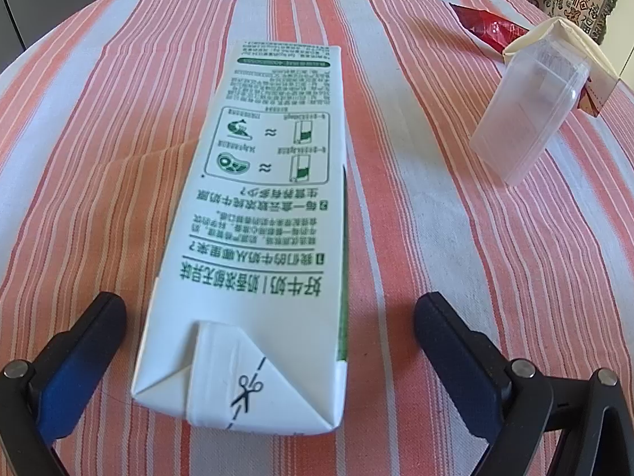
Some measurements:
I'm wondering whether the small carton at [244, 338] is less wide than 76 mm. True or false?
true
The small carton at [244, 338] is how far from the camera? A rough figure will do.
60 mm
